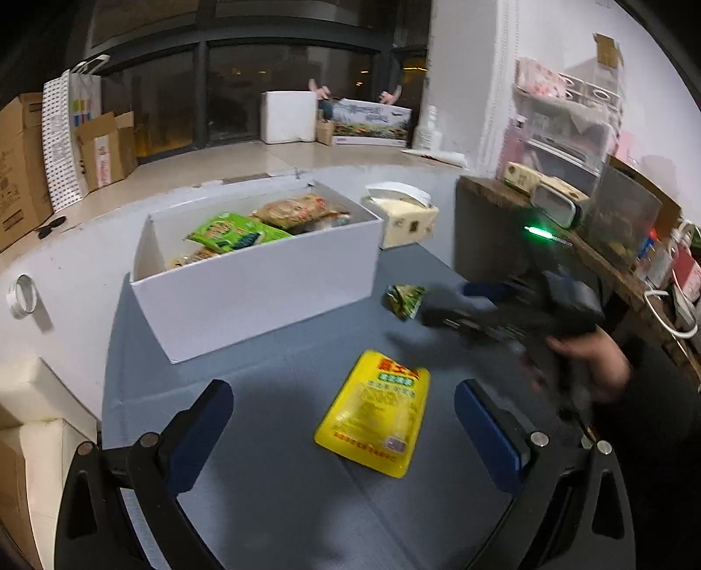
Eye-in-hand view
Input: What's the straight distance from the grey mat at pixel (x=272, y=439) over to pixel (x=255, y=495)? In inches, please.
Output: 2.3 in
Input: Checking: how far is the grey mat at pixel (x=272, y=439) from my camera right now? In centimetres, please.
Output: 21.8 cm
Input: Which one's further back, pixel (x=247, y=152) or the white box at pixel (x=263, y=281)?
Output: pixel (x=247, y=152)
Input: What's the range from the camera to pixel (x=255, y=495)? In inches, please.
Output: 6.9 in
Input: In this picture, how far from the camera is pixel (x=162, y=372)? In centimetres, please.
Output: 25.2 cm
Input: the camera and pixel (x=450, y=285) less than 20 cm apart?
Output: no
